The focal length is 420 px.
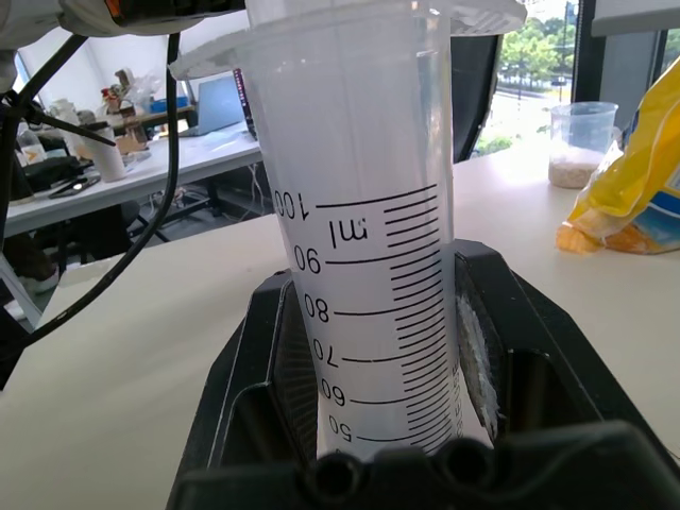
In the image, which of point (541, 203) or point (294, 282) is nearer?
point (294, 282)

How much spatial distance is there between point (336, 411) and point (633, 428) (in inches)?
1.98

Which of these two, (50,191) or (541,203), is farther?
(50,191)

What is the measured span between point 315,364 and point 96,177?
133.0 cm

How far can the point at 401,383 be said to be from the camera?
80mm

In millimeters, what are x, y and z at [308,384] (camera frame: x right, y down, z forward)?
(-5, 24, 77)

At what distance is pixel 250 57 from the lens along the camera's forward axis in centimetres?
6.7

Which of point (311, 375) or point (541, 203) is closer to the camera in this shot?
point (311, 375)

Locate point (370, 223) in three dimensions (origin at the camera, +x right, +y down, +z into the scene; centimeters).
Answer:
(0.6, -0.5, 6.8)

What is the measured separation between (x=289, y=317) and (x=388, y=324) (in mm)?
18

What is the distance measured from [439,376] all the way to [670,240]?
337mm

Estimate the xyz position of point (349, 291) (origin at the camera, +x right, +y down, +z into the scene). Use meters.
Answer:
(0.002, 0.006, 0.072)

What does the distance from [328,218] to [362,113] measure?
1.7 centimetres

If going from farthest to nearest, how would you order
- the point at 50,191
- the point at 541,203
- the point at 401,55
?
the point at 50,191 → the point at 541,203 → the point at 401,55

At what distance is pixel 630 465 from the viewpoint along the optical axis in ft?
0.168

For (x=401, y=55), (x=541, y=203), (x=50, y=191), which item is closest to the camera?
(x=401, y=55)

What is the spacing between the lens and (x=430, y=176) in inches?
2.73

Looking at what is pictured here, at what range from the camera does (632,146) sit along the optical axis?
0.315 meters

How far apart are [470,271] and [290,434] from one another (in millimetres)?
40

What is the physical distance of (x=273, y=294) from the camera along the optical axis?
8.0cm

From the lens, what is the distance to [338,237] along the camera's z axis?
0.069 meters

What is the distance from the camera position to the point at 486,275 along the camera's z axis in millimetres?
71

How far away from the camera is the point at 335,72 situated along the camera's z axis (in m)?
0.063
